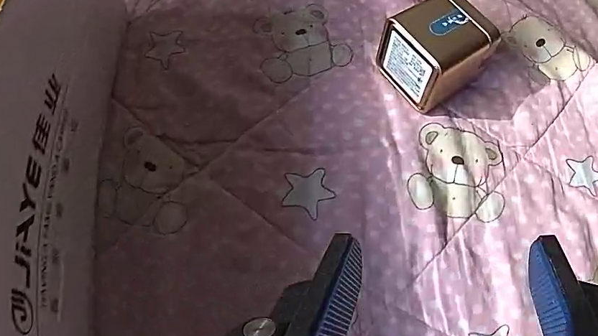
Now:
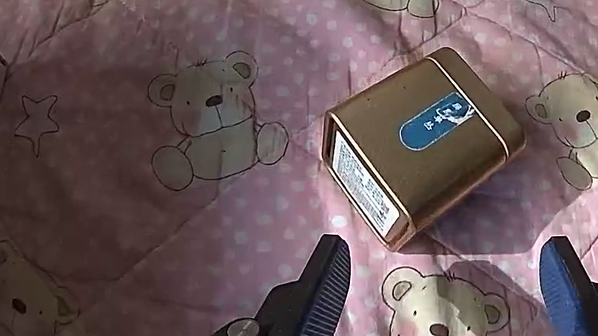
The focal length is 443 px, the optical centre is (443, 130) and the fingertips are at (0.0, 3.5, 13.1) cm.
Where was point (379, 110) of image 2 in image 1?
[415, 17]
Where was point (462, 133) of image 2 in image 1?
[464, 30]
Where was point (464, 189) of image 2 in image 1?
[466, 72]
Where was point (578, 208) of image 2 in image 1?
[542, 96]
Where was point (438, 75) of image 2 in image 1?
[447, 2]
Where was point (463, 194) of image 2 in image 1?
[464, 80]
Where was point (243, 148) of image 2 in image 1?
[323, 57]
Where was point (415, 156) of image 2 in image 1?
[438, 39]
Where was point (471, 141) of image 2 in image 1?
[469, 36]
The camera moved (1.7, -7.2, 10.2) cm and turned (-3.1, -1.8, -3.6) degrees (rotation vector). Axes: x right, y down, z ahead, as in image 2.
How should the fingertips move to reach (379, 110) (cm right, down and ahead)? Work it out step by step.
In image 1: (415, 17)
Lens distortion: small
Corrected for the turn = (415, 17) rotated by (3.1, 1.8, 3.6) degrees = (437, -10)
Shift in y = -10 − 110 = -120 px
Pixels from centre = -10 − 130 = -140 px
Depth = (focal length × move down − pixels from centre × move ahead) / shift = (443 × (-7.2) − (-140) × 10.2) / (-120) = (-3189.6 − (-1428)) / (-120) = -1761.6 / (-120) = 14.7 cm
Right of the camera = (x − centre x) × depth / focal length = (379 − 443) × 14.7 / 443 = -2.1 cm
Down from the camera = (y − centre y) × depth / focal length = (110 − 130) × 14.7 / 443 = -0.7 cm
From the fingertips = (right, down, depth) − fingertips = (-2.1, -0.7, 14.7) − (0.0, 3.5, 13.1) = (-2.1, -4.2, 1.6) cm
Would closing now pinch that exact spot? no
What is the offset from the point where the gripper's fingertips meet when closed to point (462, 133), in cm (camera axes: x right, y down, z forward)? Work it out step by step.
In image 1: (464, 30)
Lens distortion: small
Corrected for the turn = (464, 30) rotated by (3.1, 1.8, 3.6) degrees = (485, 6)
Shift in y = 6 − 133 = -127 px
Pixels from centre = 6 − 130 = -124 px
Depth = (focal length × move down − pixels from centre × move ahead) / shift = (443 × (-7.2) − (-124) × 10.2) / (-127) = (-3189.6 − (-1264.8)) / (-127) = -1924.8 / (-127) = 15.2 cm
Right of the camera = (x − centre x) × depth / focal length = (462 − 443) × 15.2 / 443 = 0.7 cm
Down from the camera = (y − centre y) × depth / focal length = (133 − 130) × 15.2 / 443 = 0.1 cm
From the fingertips = (right, down, depth) − fingertips = (0.7, 0.1, 15.2) − (0.0, 3.5, 13.1) = (0.7, -3.4, 2.1) cm
Would closing now pinch that exact spot? no
